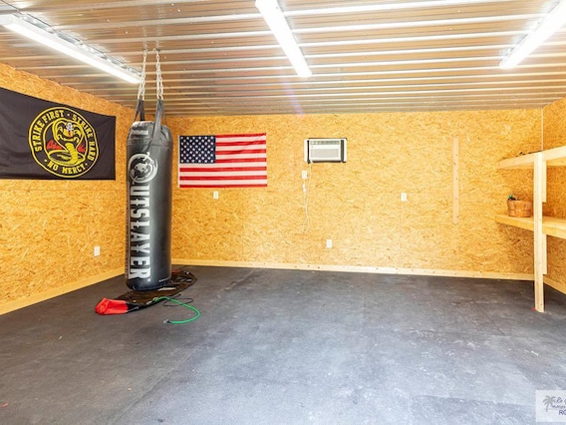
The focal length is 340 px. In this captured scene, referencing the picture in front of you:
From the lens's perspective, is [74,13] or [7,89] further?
[7,89]

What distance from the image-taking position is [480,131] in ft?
18.8

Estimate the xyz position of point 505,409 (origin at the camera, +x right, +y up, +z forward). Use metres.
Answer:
(1.45, -1.28, 2.19)

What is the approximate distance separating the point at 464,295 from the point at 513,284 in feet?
4.06

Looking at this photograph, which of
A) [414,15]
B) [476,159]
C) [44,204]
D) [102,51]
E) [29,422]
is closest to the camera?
[29,422]

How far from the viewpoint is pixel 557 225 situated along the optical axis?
387 cm

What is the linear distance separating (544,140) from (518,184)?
782 millimetres

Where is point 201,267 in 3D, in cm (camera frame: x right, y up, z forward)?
(-154, -105, 655)

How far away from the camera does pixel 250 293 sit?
4.88m

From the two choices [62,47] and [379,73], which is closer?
[62,47]

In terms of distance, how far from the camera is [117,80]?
462cm

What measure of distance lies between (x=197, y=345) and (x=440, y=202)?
4693mm

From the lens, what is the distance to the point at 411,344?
10.4 ft

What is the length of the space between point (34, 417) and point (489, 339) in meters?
3.72

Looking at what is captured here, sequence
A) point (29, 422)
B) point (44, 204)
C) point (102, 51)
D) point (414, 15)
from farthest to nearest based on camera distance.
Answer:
point (44, 204) > point (102, 51) > point (414, 15) > point (29, 422)

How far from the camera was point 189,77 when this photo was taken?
4.39 metres

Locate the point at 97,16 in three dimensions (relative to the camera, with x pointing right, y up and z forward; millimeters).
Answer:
(-1570, 1656, 2931)

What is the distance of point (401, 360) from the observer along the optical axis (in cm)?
287

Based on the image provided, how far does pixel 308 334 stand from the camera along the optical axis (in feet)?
11.3

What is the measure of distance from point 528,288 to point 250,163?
5.00 metres

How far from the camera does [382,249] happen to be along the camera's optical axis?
20.1 feet

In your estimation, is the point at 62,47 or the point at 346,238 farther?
the point at 346,238

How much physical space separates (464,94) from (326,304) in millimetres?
3568
